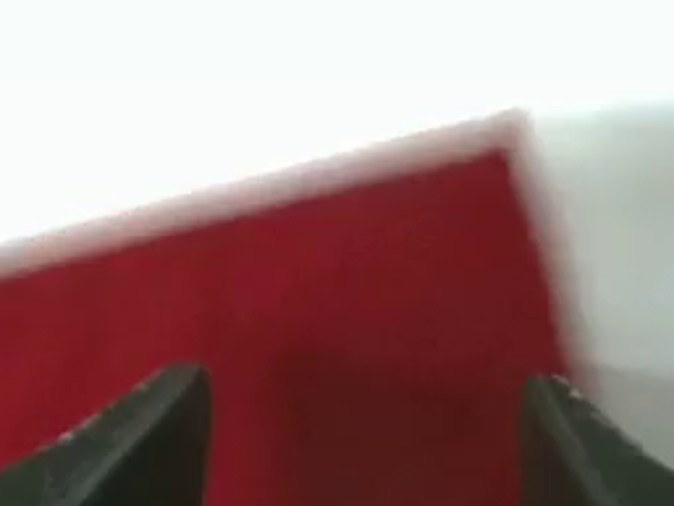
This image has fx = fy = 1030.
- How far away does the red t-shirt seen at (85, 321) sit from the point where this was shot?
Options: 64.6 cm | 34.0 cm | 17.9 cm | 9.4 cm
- 17.9 cm
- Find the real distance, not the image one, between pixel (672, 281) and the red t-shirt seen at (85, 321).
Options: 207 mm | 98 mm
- 98 mm
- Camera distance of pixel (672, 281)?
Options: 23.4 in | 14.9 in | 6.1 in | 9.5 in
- 6.1 in
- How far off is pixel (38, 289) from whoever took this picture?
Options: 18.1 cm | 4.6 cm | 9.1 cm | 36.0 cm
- 18.1 cm
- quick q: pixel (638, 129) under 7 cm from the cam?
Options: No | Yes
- No
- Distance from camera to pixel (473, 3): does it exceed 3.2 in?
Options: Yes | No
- Yes
